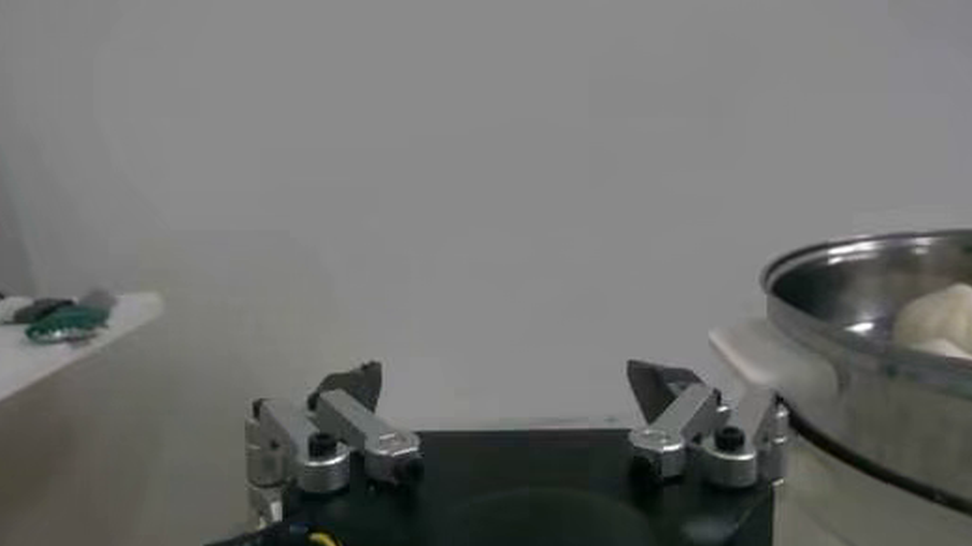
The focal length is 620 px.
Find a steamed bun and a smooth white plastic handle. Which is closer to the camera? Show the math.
Steamed bun: at (957, 316), depth ≈ 40.7 cm
Smooth white plastic handle: at (774, 365), depth ≈ 34.5 cm
Depths: 34.5 < 40.7
Closer to the camera: smooth white plastic handle
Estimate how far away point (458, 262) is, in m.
0.683
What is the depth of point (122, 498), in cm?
77.8
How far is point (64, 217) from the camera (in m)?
0.723
